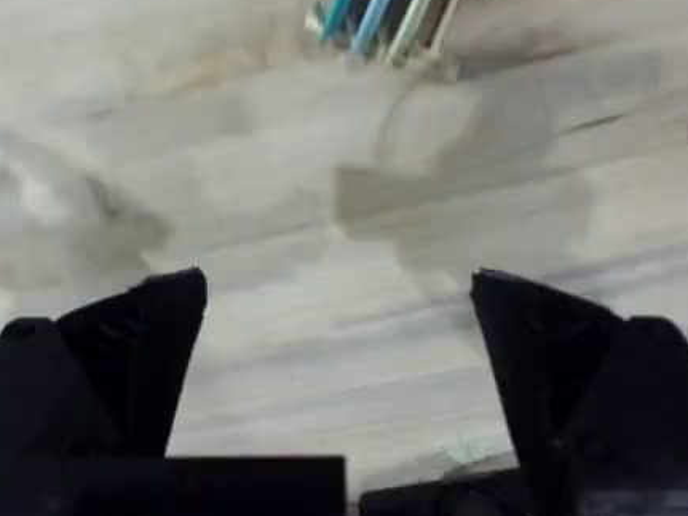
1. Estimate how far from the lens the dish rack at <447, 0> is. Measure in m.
0.450
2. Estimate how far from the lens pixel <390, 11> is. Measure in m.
0.448
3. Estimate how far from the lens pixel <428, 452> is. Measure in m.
0.519
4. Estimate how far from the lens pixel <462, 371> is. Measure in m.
0.505
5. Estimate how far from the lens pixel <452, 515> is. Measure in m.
0.513
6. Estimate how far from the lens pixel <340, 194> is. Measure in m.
0.489
